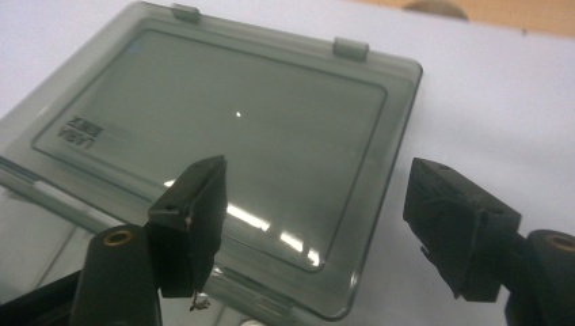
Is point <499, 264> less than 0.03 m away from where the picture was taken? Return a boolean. false
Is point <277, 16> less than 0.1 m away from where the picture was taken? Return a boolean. false
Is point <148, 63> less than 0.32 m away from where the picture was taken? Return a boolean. true
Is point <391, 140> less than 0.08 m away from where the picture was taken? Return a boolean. false
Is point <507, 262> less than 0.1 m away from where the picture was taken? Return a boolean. true
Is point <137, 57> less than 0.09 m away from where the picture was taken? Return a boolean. false
